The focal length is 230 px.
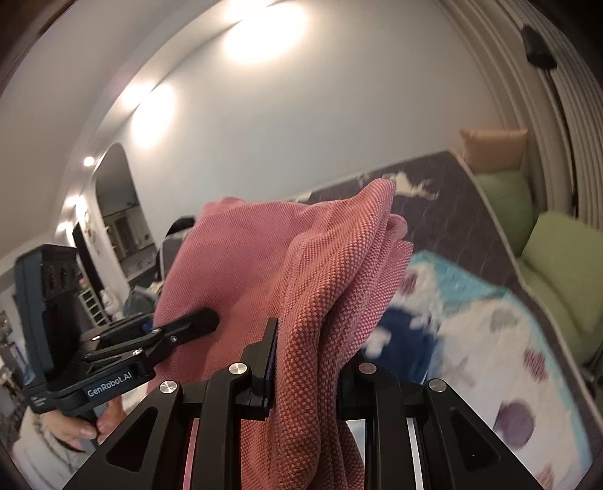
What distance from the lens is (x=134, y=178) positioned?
5.293ft

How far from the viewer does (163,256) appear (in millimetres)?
1461

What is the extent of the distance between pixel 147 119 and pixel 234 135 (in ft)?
3.234

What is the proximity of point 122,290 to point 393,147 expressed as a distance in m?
3.414

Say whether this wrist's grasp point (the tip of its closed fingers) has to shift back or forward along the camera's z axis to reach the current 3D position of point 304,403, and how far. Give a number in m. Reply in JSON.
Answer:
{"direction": "back", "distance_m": 0.062}

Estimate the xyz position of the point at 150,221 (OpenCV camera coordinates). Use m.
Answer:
(-1.351, -0.375, 1.715)

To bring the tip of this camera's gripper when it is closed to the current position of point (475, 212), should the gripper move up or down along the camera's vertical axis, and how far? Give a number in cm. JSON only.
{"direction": "up", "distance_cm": 25.2}

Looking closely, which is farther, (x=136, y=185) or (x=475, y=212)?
(x=136, y=185)

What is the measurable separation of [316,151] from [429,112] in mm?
694

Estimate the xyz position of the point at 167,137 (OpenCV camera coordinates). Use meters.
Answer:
(-1.051, -0.983, 1.384)

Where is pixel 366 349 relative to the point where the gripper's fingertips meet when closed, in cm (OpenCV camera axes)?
(11.8, 12.5, 28.2)

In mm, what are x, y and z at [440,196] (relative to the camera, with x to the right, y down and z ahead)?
(603, -295, 870)

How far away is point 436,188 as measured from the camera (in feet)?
2.937

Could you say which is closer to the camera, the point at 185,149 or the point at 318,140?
the point at 318,140

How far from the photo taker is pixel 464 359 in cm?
40.1

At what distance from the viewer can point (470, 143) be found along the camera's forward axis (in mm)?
757

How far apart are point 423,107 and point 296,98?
0.723 m

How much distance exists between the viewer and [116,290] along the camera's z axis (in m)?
2.482

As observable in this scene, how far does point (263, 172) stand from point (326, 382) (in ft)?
4.592

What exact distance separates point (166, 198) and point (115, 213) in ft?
7.691

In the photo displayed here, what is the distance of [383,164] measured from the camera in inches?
44.08

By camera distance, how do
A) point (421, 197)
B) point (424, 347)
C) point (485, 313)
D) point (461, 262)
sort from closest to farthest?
point (424, 347) → point (485, 313) → point (461, 262) → point (421, 197)

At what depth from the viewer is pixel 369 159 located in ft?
3.716

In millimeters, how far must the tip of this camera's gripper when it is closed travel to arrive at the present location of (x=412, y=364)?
308

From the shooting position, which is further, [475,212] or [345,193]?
[345,193]

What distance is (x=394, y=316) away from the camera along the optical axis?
1.602ft

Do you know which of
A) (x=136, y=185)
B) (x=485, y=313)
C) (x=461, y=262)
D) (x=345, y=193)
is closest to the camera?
(x=485, y=313)
